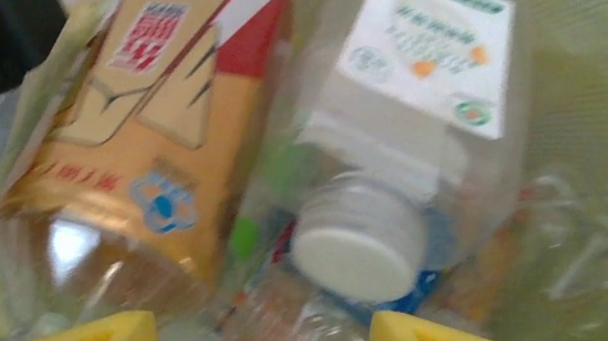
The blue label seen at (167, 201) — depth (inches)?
5.1 inches

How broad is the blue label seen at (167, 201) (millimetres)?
14 millimetres

